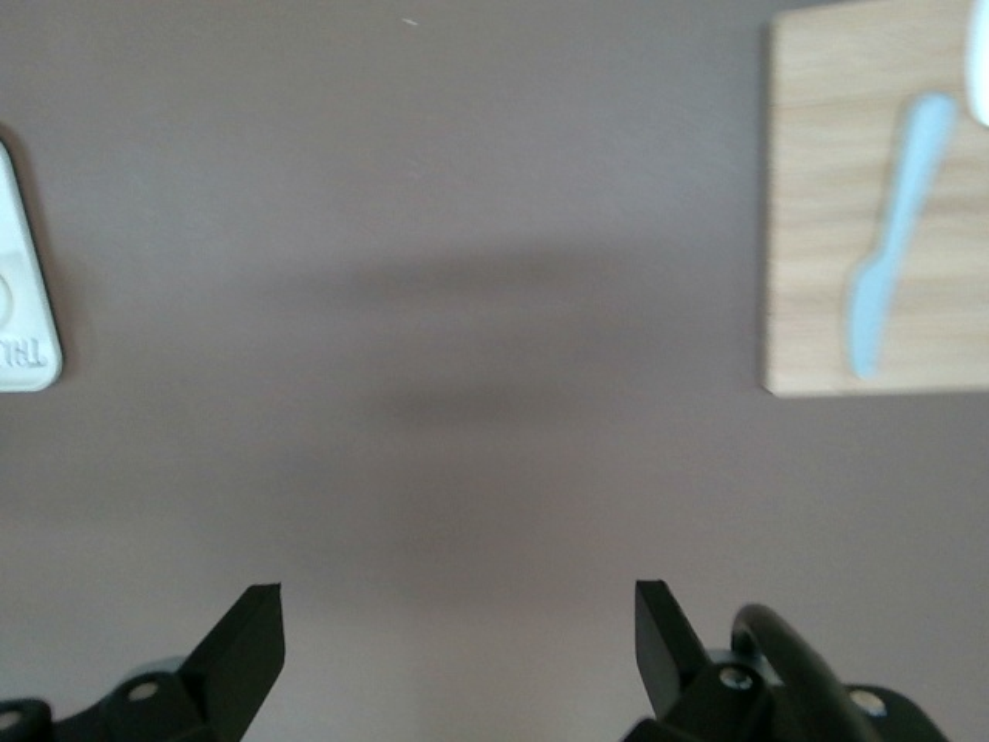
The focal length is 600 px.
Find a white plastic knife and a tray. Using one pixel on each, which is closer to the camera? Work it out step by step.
White plastic knife: at (870, 300), depth ≈ 38.5 cm
Tray: at (23, 309), depth ≈ 50.0 cm
Comparison: 38.5 < 50.0
Closer to the camera: white plastic knife
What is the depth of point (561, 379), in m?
0.442
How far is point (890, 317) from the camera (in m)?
0.386
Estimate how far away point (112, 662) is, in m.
0.594
